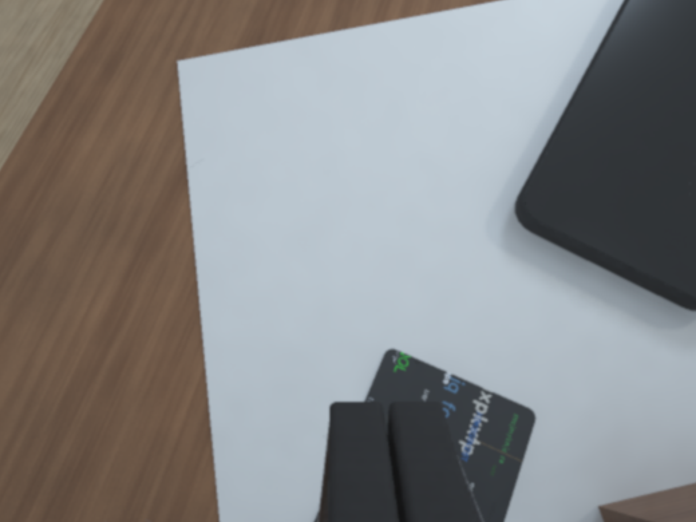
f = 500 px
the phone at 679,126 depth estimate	19.5 cm.
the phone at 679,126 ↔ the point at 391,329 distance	13.6 cm.
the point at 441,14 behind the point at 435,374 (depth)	5.3 cm.
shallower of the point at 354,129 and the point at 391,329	The point at 391,329.
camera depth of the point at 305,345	18.0 cm.
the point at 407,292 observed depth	18.6 cm.
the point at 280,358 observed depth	17.9 cm.
